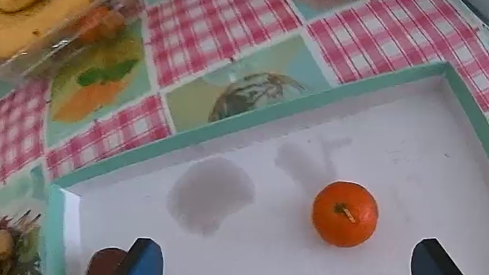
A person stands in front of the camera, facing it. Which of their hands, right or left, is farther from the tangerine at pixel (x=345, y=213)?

Right

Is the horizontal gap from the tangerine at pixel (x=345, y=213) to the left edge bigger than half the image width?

Yes

